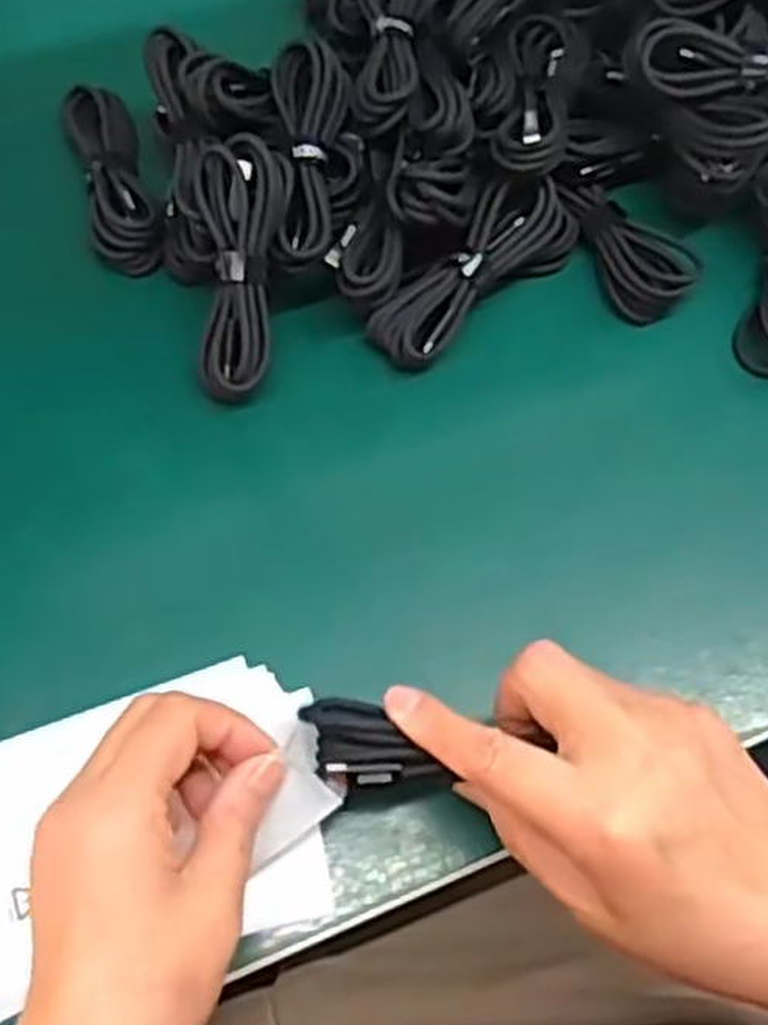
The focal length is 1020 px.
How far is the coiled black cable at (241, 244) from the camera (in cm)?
44.9
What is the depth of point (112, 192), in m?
0.492
